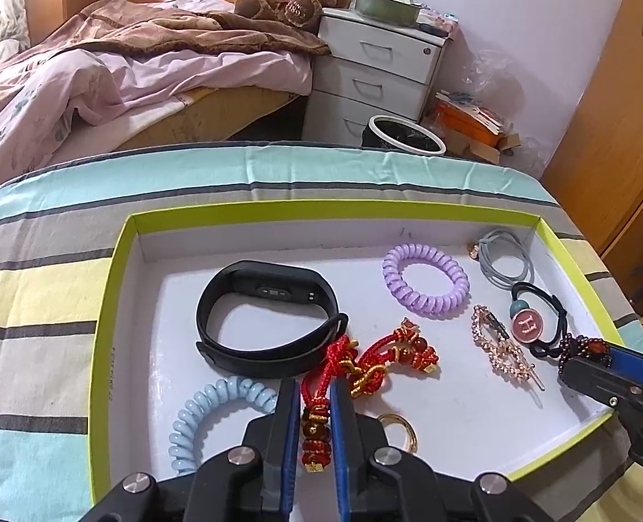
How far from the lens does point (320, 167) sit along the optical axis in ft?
0.86

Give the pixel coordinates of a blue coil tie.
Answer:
(210, 418)

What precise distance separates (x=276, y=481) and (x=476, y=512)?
0.05 m

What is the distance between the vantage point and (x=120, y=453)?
96 mm

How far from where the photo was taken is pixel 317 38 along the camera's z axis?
3.153ft

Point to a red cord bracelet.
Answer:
[367, 362]

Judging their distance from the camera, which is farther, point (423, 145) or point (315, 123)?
point (315, 123)

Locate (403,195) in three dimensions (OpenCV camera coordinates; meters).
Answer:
(0.064, -0.052, 0.261)

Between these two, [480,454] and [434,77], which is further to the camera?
[434,77]

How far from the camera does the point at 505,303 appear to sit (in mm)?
198

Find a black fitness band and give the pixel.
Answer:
[266, 323]

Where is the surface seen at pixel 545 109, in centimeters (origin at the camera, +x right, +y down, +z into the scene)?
(97.1, -69.8, 116.4)

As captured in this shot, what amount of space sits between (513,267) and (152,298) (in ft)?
0.78

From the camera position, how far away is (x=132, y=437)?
0.11 metres

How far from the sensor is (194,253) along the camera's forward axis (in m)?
0.18

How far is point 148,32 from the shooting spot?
677 millimetres

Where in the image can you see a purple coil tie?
(425, 281)

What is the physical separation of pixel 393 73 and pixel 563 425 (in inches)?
42.71

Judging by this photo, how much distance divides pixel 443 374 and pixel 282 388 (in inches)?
3.52

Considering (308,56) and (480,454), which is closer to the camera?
(480,454)

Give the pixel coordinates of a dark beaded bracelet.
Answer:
[581,346]

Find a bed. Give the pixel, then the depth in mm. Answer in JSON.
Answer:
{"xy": [71, 77], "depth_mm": 380}

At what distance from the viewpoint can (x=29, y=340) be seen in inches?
4.97
